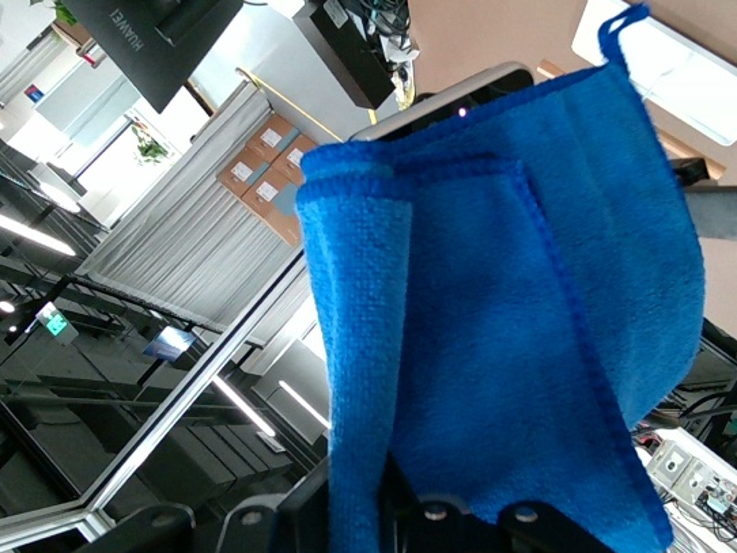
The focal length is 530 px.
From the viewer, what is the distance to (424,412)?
0.149 meters

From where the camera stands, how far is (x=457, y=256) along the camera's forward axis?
15.6cm

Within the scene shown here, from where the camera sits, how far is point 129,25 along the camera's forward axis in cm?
87.5

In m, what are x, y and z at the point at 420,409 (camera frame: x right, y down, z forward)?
(0.015, 0.038, 0.149)

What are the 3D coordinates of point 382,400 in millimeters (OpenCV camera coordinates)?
(4, 31, 132)

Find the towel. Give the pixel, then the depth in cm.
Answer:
(502, 305), 15.5 cm

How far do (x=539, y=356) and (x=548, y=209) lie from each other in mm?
48

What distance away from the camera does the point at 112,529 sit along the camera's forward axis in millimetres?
105

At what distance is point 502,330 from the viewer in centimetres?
15.4

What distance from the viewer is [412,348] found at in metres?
0.152

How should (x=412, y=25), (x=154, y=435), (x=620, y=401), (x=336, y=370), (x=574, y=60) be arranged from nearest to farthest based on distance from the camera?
(x=336, y=370) < (x=620, y=401) < (x=574, y=60) < (x=412, y=25) < (x=154, y=435)

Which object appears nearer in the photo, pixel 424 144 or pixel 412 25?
pixel 424 144

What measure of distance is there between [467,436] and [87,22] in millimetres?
915

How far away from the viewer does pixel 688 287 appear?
17.9 cm

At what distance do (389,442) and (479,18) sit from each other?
2.389ft

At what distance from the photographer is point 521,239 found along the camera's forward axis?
6.23 inches

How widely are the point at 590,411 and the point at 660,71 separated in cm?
53.8

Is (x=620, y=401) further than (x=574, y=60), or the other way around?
(x=574, y=60)
